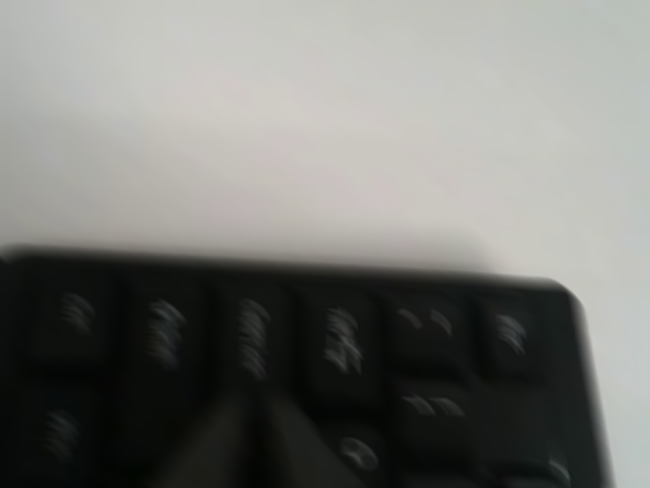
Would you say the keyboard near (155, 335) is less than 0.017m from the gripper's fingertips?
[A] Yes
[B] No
B
